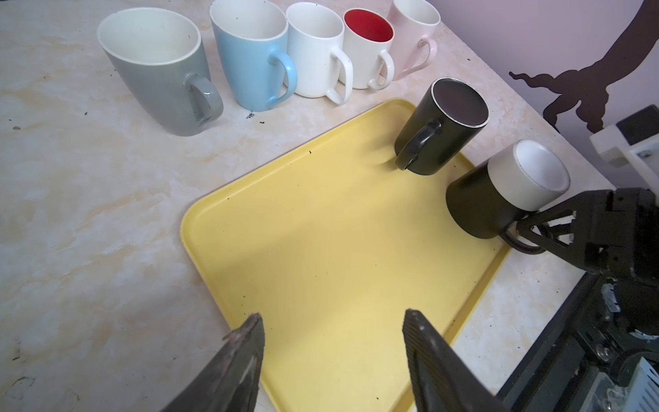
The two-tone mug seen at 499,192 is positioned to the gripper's right.
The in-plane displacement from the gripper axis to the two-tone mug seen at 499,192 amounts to 19.1 cm right and 2.6 cm down.
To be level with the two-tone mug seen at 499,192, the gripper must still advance 17.4 cm.
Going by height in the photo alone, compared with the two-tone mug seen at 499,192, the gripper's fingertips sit lower.
